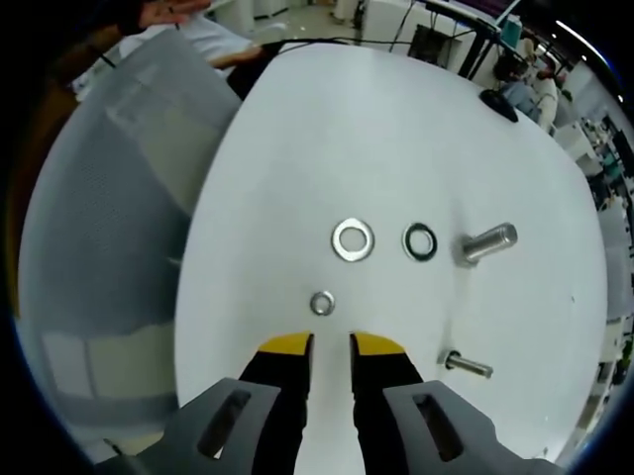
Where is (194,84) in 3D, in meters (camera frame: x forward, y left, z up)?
(0.167, 0.159, 0.195)

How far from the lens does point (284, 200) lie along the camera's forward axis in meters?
0.178

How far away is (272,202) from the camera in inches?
6.98

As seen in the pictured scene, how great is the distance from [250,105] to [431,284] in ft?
0.943

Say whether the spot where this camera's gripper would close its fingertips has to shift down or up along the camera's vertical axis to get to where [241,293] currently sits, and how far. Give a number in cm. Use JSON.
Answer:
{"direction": "up", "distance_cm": 2.1}

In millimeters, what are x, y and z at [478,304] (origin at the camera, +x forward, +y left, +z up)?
(156, -150, -60)

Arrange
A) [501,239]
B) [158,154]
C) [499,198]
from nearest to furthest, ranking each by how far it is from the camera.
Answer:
[501,239] < [158,154] < [499,198]

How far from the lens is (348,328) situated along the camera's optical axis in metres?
0.151

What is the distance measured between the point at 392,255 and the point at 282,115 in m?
0.194

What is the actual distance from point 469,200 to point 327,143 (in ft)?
0.537

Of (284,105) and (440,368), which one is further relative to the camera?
(284,105)

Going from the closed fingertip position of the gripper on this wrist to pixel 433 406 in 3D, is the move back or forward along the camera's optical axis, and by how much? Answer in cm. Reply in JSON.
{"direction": "back", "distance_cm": 7.9}

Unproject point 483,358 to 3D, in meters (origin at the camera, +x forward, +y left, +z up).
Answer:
(0.140, -0.162, -0.118)

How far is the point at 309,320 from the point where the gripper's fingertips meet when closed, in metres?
0.030

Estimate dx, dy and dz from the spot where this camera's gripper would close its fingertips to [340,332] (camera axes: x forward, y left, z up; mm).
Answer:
(24, -9, -8)

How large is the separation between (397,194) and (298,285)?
119 millimetres

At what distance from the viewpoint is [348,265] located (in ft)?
0.539

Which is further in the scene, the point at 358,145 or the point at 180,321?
the point at 358,145

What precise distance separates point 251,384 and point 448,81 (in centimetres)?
49.3

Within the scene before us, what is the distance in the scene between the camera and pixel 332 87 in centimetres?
22.8

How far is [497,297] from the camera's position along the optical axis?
0.158m

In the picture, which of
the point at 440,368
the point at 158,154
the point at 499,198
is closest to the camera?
the point at 440,368

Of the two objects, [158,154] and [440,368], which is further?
[158,154]

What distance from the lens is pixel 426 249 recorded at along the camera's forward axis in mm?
169

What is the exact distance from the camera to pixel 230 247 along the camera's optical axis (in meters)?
0.166

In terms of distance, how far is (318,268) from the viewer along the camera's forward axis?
16.3cm

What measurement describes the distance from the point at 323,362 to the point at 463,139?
30.7cm
